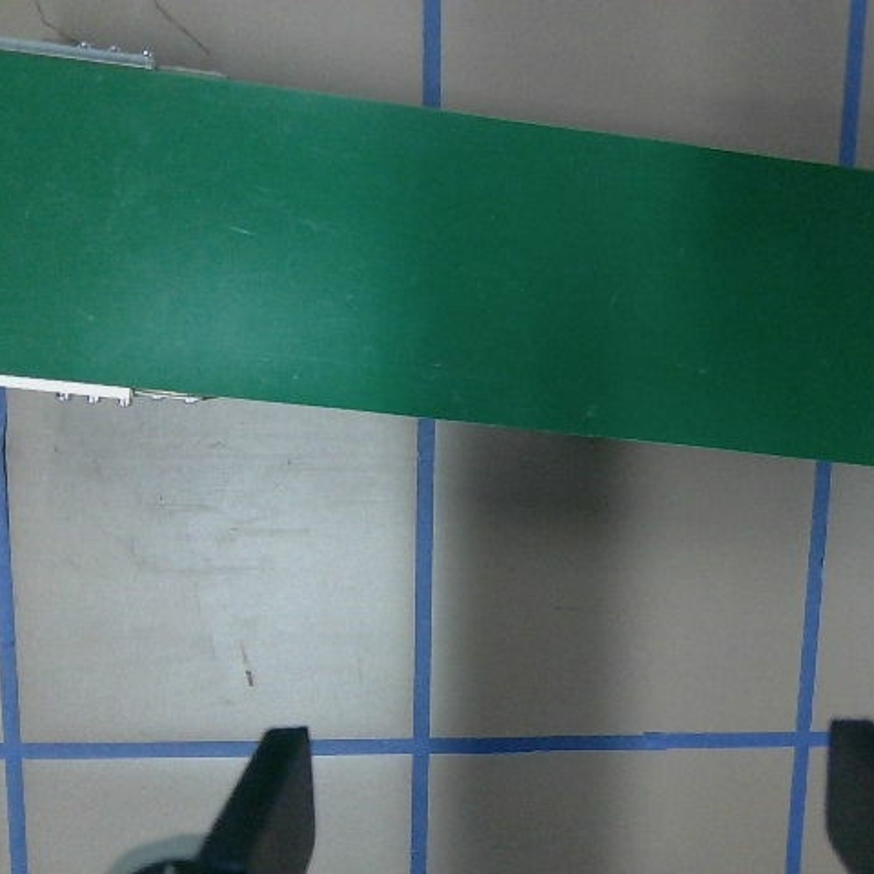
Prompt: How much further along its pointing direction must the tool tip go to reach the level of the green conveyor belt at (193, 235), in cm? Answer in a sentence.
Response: The forward distance from the fingertips along the approach axis to the green conveyor belt at (193, 235) is 26.0 centimetres.

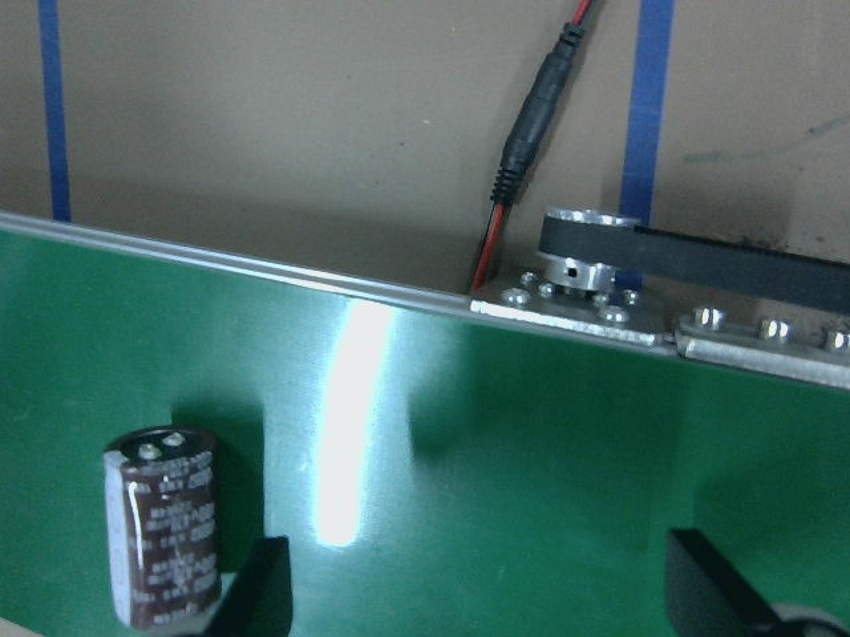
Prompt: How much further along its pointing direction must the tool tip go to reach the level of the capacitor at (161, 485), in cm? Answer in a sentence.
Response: The forward distance from the fingertips along the approach axis to the capacitor at (161, 485) is 0.7 centimetres.

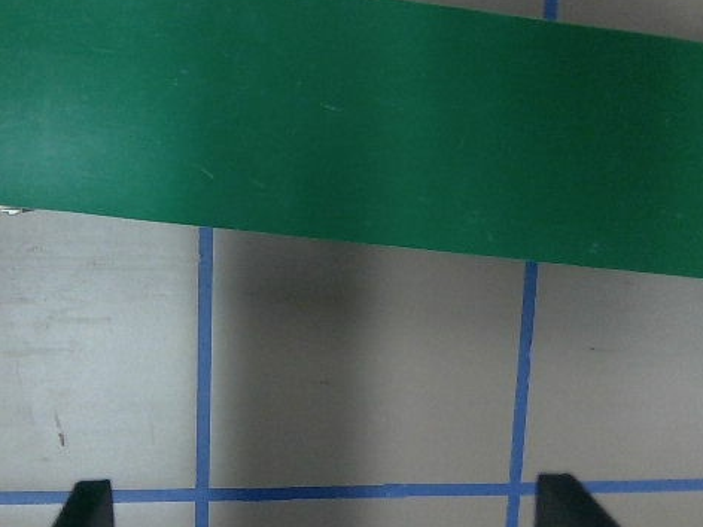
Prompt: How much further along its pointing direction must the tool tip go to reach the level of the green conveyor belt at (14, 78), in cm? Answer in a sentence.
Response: The forward distance from the fingertips along the approach axis to the green conveyor belt at (14, 78) is 25.9 centimetres.

